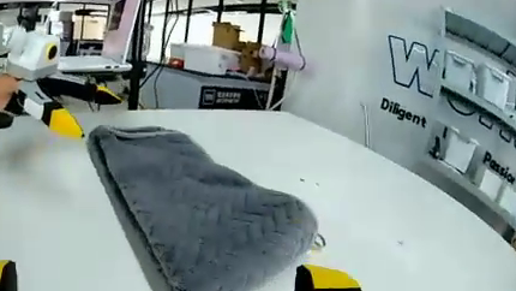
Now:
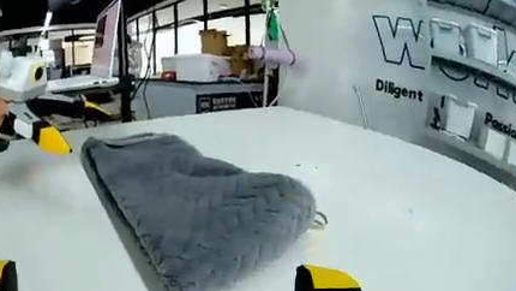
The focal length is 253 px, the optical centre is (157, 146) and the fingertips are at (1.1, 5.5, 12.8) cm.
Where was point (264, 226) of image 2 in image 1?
[271, 247]
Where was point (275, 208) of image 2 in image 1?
[281, 230]
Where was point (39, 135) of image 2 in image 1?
[49, 117]
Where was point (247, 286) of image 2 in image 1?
out of view
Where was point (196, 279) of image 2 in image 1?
out of view
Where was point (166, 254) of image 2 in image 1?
[179, 267]
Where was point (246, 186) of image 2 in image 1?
[256, 203]
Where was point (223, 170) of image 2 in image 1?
[233, 180]
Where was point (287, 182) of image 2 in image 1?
[294, 203]
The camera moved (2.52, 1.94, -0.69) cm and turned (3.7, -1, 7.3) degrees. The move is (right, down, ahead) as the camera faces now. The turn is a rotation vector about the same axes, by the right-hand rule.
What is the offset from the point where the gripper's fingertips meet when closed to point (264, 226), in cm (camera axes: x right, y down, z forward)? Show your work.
In image 1: (271, 247)
Lens distortion: too large to triangulate
Depth ~ 19.6 cm
Right of the camera ~ 9.2 cm
Down from the camera ~ 6.9 cm
Offset = (right, down, depth) - fingertips = (9.2, 6.9, 19.6) - (1.1, 5.5, 12.8) = (8.1, 1.4, 6.8) cm
Would the fingertips close on that exact spot? no
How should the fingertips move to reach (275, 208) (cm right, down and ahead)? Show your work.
In image 1: (281, 230)
Lens distortion: too large to triangulate
Depth ~ 21.1 cm
Right of the camera ~ 10.8 cm
Down from the camera ~ 5.7 cm
Offset = (right, down, depth) - fingertips = (10.8, 5.7, 21.1) - (1.1, 5.5, 12.8) = (9.7, 0.2, 8.3) cm
Would the fingertips close on that exact spot? no
